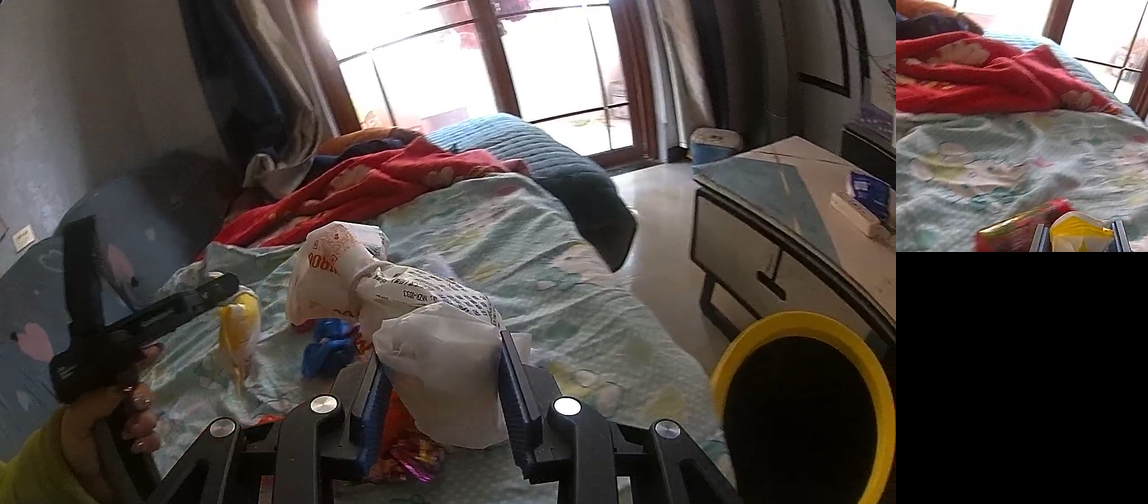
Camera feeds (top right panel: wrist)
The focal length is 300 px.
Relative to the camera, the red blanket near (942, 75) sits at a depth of 46.3 centimeters.
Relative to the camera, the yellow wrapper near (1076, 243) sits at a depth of 10.6 centimeters.
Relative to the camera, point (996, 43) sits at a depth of 58.7 centimeters.
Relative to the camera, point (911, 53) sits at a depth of 50.9 centimeters.
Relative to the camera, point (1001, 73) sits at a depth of 46.1 centimeters.
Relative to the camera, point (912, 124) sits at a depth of 36.4 centimeters.
